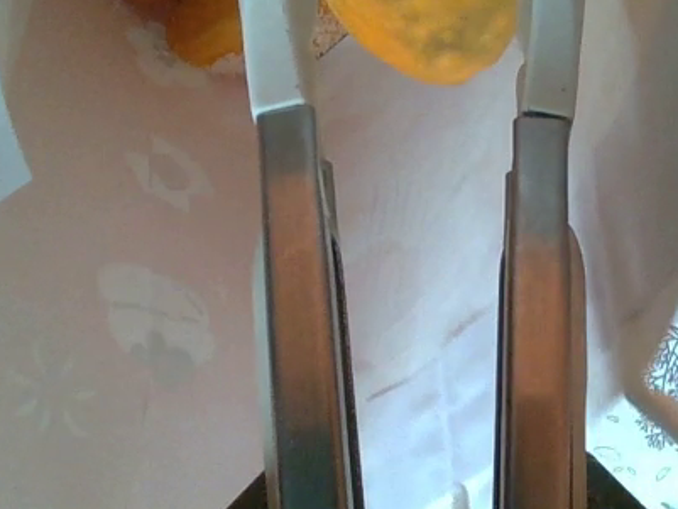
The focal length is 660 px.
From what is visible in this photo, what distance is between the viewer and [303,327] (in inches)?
3.22

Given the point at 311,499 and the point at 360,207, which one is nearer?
the point at 311,499

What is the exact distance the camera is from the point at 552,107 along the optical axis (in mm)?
88

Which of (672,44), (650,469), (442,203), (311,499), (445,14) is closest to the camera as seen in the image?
(311,499)

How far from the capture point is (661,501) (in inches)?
8.82

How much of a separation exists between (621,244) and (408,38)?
0.120m

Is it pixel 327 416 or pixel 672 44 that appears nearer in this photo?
pixel 327 416

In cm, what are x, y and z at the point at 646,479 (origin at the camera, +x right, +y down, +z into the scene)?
(11.2, 8.2, 22.7)

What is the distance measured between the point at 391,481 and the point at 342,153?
0.527 feet

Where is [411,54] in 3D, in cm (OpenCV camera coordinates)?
(1.8, -4.7, 15.7)

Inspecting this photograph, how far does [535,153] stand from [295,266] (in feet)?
0.115

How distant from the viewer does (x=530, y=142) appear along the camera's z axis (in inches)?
3.42

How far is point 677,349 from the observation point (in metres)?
0.215

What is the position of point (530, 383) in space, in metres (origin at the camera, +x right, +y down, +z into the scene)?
(0.023, 0.016, 0.078)

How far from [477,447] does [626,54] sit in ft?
0.557

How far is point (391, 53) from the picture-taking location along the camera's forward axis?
15.9 cm

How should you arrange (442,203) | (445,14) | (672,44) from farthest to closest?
(442,203), (672,44), (445,14)

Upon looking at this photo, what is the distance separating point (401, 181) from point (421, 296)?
0.171 feet

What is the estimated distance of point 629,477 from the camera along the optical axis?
0.761 ft

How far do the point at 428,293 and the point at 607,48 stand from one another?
0.126 metres

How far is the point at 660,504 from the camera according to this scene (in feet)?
0.737

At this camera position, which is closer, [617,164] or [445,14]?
[445,14]

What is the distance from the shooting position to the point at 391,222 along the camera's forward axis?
0.300 metres
